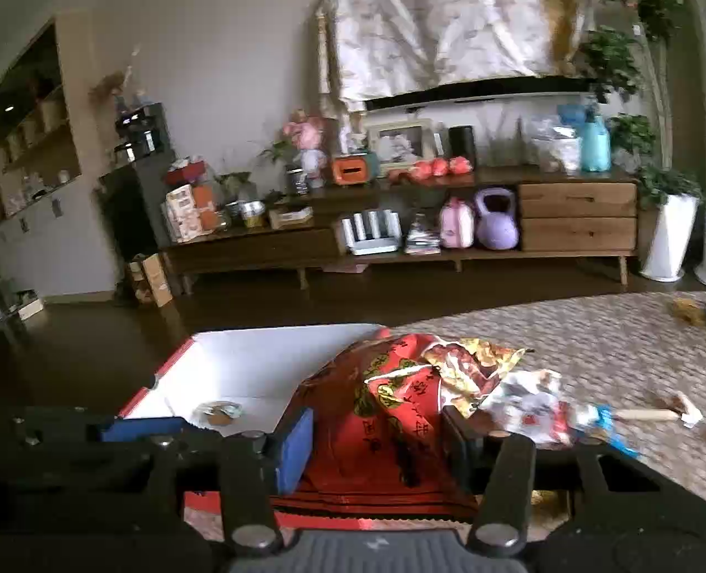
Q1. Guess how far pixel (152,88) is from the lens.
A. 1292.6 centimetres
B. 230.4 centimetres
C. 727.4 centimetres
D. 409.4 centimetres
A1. B

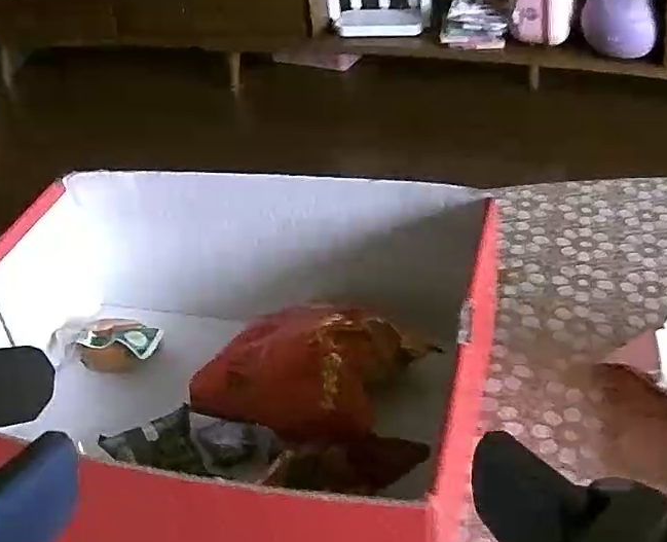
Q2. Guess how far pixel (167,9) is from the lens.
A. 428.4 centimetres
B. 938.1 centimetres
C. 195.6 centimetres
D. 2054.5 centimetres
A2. C

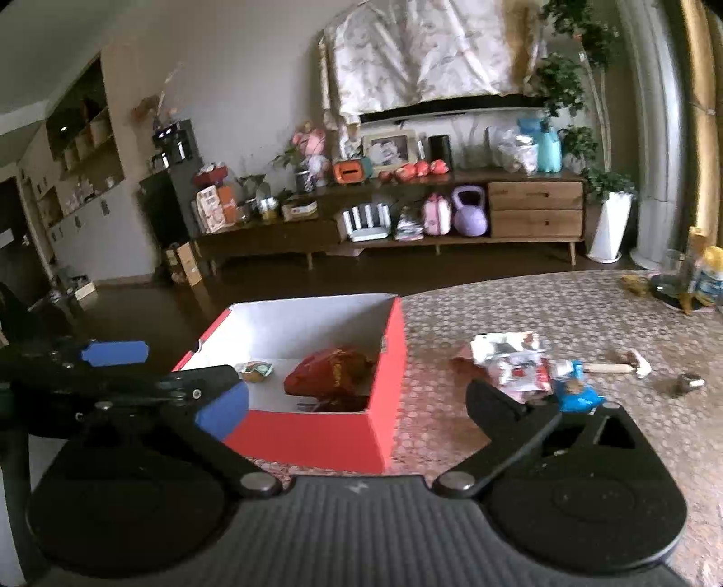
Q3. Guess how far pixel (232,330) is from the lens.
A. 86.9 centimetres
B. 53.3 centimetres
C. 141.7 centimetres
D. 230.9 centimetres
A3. B

